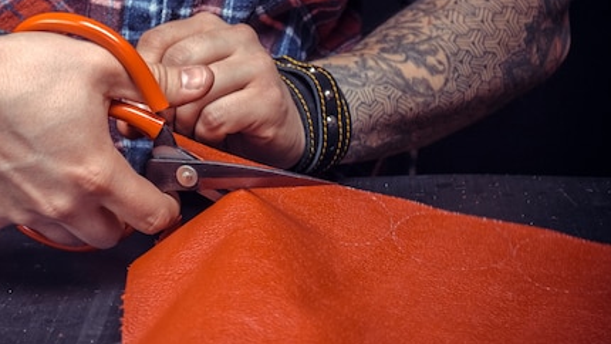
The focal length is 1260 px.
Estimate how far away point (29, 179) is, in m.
0.682
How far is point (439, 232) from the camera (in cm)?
72.4
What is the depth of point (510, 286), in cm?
68.4
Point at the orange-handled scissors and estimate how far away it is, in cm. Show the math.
Position in the image: (157, 127)
Opposite edges: (34, 16), (290, 186)
Size in pixels = sqrt((290 - 34)**2 + (186 - 16)**2) = 307 px
Physical size ~ 17.5 cm
Distance from the camera = focal length * physical size / size in pixels = 1260 * 17.5 / 307 = 71.8 cm
